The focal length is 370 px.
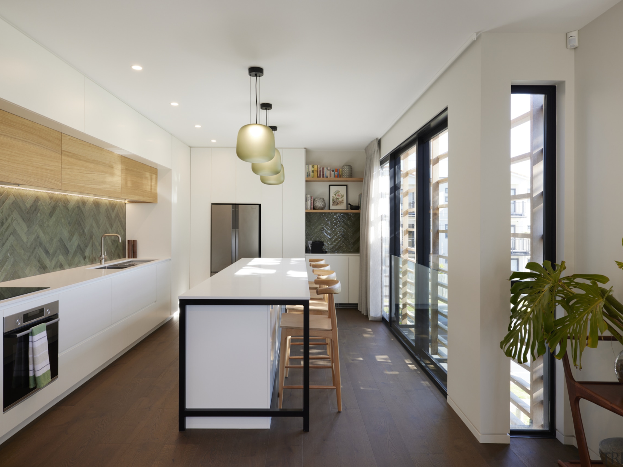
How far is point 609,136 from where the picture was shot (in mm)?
2099

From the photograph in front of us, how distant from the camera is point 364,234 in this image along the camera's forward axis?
18.4 ft

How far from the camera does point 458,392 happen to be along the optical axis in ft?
8.81

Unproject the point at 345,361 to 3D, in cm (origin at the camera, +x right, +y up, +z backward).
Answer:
(34, -129, -373)

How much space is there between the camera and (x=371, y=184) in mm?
5432

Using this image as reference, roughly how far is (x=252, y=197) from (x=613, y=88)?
4.74 m

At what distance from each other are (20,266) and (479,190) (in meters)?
3.67

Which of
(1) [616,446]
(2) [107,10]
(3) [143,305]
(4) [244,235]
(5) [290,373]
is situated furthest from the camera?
(4) [244,235]

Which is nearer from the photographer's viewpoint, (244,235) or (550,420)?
(550,420)

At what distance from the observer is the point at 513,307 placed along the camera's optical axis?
2307 mm

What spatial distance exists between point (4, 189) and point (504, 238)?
12.4 feet

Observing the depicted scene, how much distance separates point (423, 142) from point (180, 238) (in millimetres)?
3671

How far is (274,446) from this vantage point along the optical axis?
2.27 meters

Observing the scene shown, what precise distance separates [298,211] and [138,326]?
2920 millimetres

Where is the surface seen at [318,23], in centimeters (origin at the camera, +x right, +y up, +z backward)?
(4, 129, -227)

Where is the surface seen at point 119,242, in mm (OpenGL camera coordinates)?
(-2526, -114, -4867)

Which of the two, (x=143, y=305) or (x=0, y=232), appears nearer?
(x=0, y=232)

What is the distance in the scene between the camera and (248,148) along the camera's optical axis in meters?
2.51

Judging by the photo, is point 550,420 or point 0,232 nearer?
point 550,420

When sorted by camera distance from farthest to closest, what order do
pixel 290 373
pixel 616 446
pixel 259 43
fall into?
pixel 290 373 > pixel 259 43 > pixel 616 446

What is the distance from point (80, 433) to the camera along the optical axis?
7.82ft

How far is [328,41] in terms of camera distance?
2509mm

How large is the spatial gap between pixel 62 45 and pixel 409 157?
3.35 metres
